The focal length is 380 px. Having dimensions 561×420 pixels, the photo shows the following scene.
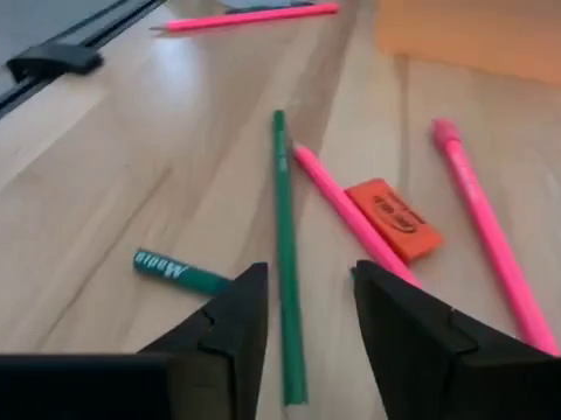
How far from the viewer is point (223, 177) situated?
189 mm

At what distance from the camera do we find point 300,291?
0.476 feet

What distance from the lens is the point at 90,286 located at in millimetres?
143

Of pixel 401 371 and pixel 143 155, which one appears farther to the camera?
pixel 143 155

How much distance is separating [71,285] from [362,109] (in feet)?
0.617

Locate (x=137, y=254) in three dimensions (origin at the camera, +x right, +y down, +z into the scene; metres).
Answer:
(-0.057, 0.018, 0.149)

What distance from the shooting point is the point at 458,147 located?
0.666ft

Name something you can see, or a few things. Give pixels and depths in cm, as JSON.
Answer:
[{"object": "pink pen", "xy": [348, 216], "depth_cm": 16.9}, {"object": "orange-red eraser", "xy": [393, 219], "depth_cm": 16.5}, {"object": "green pencil", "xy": [284, 268], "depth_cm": 14.8}, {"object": "green stub", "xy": [179, 271], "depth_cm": 14.5}]

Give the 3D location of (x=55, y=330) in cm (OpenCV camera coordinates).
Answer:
(-7.9, 4.2, 13.0)

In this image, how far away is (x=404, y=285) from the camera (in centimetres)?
8.8

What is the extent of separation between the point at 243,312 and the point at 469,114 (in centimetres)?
22.4

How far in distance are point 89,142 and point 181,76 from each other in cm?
8.8

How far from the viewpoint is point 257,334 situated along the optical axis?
0.082 meters

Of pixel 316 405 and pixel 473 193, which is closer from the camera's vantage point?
pixel 316 405

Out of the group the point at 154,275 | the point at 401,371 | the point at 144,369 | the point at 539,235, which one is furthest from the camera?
the point at 539,235

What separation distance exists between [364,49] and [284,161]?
16.5cm

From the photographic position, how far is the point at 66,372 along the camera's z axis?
0.112 feet

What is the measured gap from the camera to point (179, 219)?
16.8cm
